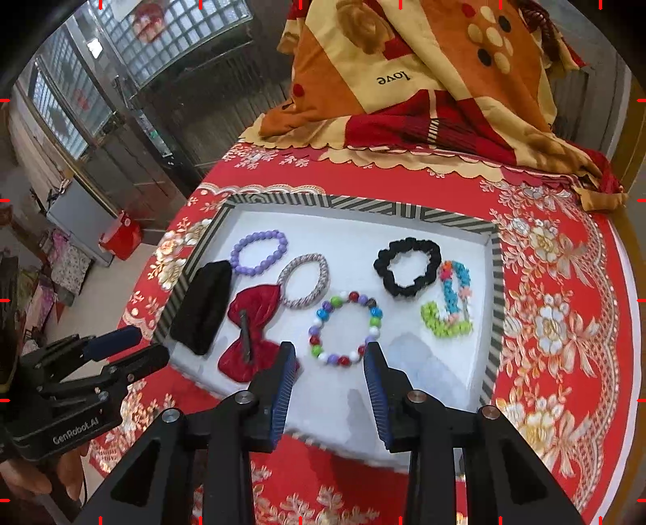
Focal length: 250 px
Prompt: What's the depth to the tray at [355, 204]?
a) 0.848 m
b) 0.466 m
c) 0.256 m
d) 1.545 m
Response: c) 0.256 m

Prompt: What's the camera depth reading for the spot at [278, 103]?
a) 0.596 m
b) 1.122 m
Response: a) 0.596 m

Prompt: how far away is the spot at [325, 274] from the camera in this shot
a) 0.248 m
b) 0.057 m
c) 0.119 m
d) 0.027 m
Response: a) 0.248 m

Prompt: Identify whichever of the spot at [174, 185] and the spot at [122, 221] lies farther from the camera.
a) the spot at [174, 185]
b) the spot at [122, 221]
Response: b) the spot at [122, 221]

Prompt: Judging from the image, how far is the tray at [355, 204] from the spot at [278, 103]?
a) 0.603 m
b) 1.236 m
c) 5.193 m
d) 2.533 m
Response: a) 0.603 m

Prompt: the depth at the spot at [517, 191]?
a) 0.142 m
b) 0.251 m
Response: b) 0.251 m

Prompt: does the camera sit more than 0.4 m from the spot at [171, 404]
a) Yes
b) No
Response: b) No

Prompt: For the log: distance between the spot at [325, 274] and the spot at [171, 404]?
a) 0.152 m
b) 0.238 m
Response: b) 0.238 m

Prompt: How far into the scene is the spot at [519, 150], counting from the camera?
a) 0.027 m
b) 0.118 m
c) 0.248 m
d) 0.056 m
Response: c) 0.248 m

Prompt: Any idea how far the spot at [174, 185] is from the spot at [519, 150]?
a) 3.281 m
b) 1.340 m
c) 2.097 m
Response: b) 1.340 m

